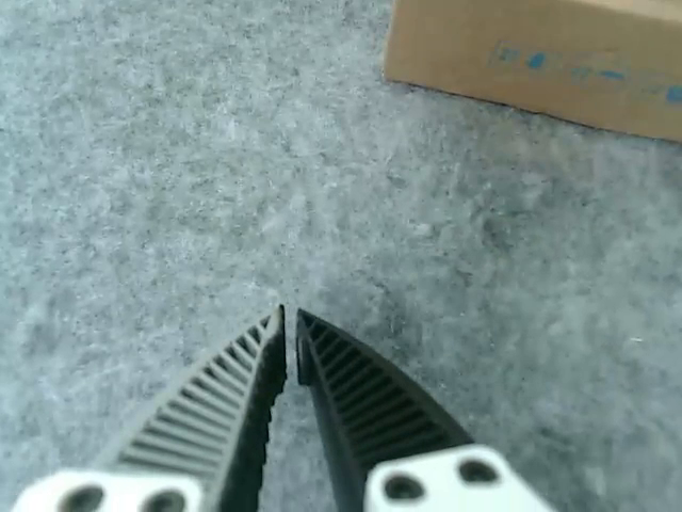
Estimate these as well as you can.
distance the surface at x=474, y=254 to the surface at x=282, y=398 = 0.079m
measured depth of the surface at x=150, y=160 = 0.176m
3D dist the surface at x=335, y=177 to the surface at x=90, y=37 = 0.116m
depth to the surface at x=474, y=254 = 0.164m
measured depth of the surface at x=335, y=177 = 0.173m
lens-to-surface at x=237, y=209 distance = 0.170m
